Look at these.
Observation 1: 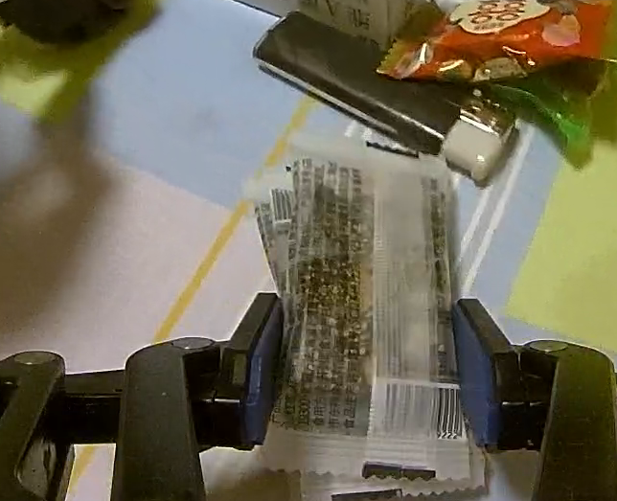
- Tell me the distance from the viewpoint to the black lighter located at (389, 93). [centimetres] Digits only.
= 20.1
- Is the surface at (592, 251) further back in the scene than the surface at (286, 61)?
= no
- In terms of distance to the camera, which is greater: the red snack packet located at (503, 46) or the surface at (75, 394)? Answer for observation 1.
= red snack packet located at (503, 46)
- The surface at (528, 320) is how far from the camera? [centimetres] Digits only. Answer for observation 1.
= 17.4
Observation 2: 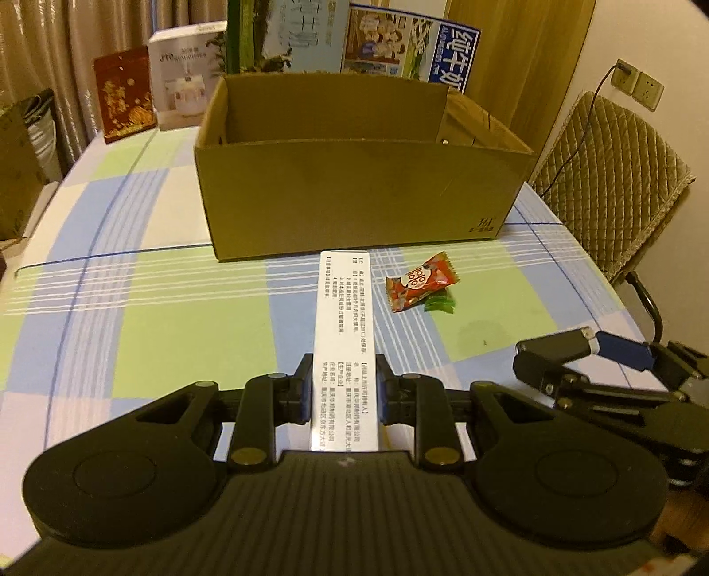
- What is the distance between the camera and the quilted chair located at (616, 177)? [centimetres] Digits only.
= 62.6
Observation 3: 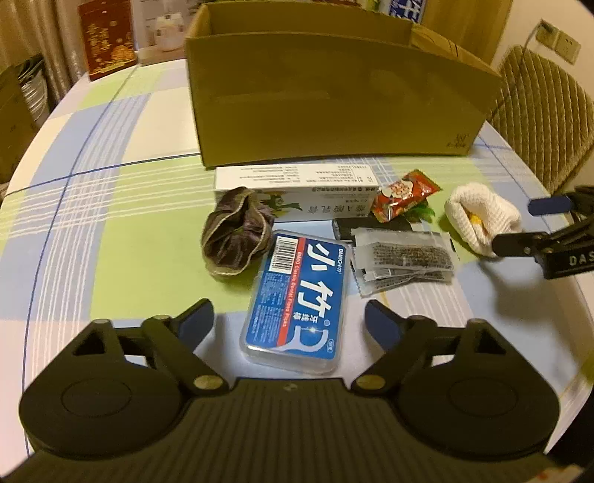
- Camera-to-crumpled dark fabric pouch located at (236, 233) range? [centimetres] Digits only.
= 16.6
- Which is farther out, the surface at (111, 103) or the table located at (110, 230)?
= surface at (111, 103)
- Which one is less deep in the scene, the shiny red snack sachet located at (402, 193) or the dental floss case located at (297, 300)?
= dental floss case
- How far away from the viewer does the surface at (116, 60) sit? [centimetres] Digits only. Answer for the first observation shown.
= 23.1
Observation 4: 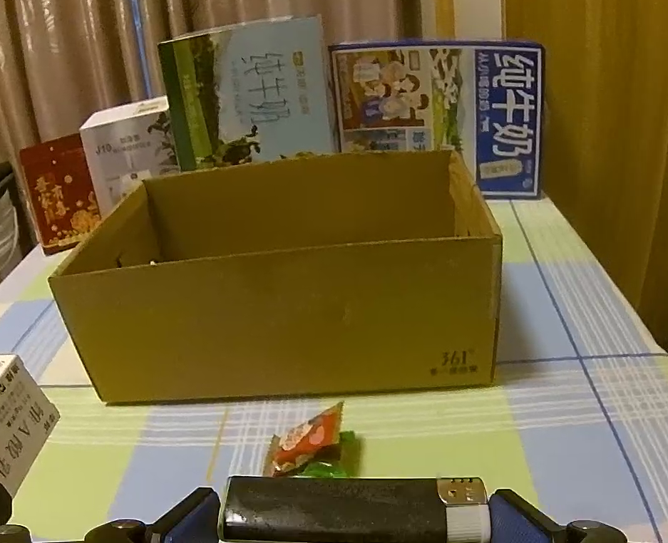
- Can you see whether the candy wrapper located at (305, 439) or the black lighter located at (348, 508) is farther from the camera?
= candy wrapper
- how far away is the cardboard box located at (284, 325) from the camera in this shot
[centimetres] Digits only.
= 38.2
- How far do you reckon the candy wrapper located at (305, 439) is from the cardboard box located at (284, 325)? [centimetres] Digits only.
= 8.5
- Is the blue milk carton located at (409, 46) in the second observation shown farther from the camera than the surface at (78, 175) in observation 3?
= yes
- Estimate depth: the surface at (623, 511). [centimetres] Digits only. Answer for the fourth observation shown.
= 28.1
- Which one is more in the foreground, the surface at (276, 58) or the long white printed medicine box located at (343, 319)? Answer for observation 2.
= long white printed medicine box located at (343, 319)
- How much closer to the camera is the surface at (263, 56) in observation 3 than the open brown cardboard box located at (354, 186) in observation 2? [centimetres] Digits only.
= 11.3
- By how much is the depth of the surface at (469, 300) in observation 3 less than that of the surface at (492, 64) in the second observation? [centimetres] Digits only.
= 46.3
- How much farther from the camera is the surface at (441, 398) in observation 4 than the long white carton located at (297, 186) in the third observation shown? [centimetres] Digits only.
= 20.0
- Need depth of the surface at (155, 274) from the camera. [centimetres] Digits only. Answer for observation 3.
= 18.8
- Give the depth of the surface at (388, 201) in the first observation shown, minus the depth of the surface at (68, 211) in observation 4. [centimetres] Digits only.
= -57.9
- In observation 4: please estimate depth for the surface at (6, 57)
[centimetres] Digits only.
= 140.9
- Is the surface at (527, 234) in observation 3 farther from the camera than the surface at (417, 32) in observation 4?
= no
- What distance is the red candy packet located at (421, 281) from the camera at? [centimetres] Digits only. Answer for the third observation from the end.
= 30.3
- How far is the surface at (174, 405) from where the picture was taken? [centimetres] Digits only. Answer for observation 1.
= 8.4
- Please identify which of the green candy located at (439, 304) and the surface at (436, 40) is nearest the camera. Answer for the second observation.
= green candy located at (439, 304)
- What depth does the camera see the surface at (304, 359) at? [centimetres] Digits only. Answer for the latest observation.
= 39.7
